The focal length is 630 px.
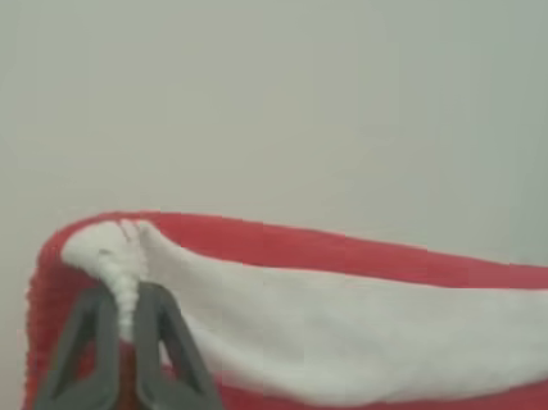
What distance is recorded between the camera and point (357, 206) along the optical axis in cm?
35.2

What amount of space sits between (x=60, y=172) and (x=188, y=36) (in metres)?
0.077

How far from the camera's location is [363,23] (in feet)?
1.106

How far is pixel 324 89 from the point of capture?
0.320m

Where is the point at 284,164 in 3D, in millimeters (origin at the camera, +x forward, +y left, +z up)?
(309, -4, 19)

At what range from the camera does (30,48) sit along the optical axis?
0.208 metres

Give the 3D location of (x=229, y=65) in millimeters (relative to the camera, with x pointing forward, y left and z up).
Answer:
(274, 19, 59)

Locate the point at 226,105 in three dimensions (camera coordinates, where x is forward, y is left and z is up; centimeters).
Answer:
(27.7, 2.1, 4.3)

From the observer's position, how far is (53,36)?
214 mm

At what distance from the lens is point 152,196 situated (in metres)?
0.257

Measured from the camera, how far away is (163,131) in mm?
255

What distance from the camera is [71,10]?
217mm

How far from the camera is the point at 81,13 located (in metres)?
0.221
